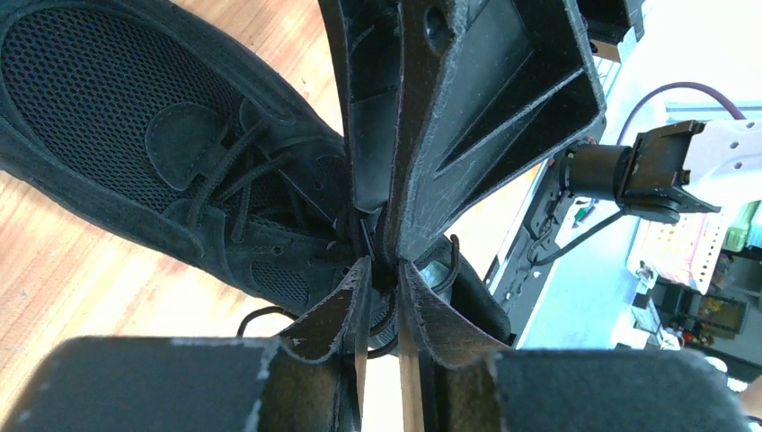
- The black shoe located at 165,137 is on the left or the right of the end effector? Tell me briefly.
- Left, judging by the image.
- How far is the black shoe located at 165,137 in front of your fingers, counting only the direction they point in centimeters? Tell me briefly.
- 2.1 centimetres forward.
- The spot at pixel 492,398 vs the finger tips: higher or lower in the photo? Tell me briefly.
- In the photo, the spot at pixel 492,398 appears lower than the finger tips.
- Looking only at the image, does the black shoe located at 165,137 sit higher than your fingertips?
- Yes.
